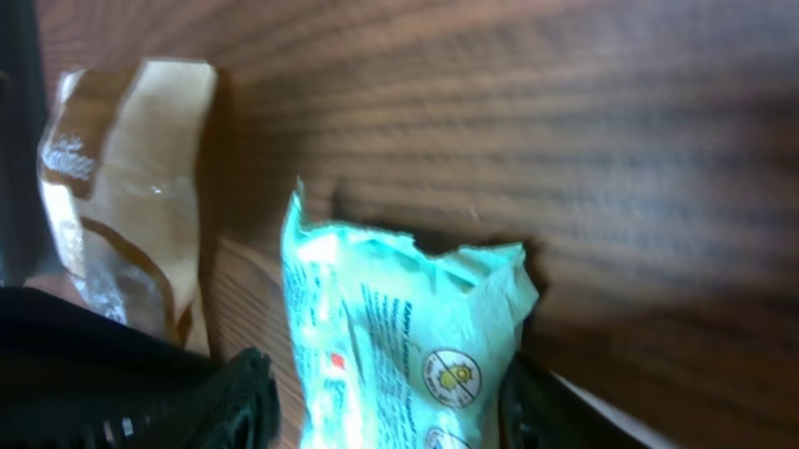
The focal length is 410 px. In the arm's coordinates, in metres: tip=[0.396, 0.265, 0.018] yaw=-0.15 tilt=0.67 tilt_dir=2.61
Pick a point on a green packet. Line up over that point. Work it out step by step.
Green packet: pixel (406, 317)
Going straight down, the gripper lands at: (402, 366)
Gap right in the image ≈ 0.001 m
Gap up in the image ≈ 0.012 m
Image right, in the arm's axes = (cos(yaw), sin(yaw)) = (cos(-0.15), sin(-0.15)) = (0.989, -0.149)
Image up, in the arm's axes = (-sin(yaw), cos(yaw)) = (0.149, 0.989)
Move = gap right × image right + gap up × image up = 0.001 × (0.989, -0.149) + 0.012 × (0.149, 0.989) = (0.003, 0.012) m
New position = tip + move = (0.396, 0.265) + (0.003, 0.012) = (0.399, 0.277) m
Distance to move = √(0.003² + 0.012²) = 0.012 m
Lined up already (within 0.02 m)? 0.012 < 0.02, so yes
